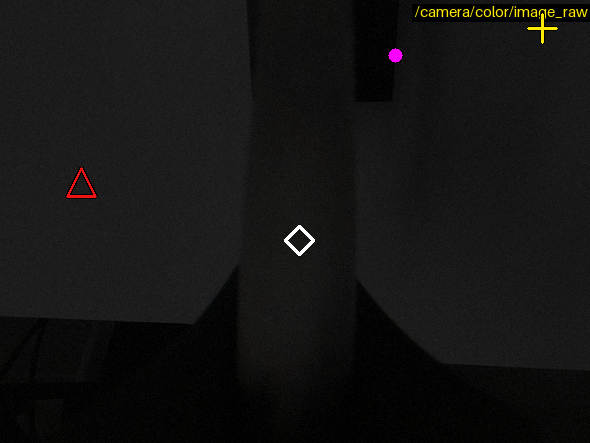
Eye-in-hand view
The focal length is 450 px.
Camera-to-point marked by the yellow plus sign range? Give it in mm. I'd estimate 228 millimetres.
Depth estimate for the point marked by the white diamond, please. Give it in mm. Maybe 67 millimetres.
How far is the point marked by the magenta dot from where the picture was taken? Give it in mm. It's 236 millimetres away.
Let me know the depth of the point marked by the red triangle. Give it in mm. Its depth is about 287 millimetres.
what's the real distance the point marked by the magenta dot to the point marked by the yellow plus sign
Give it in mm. approx 73 millimetres
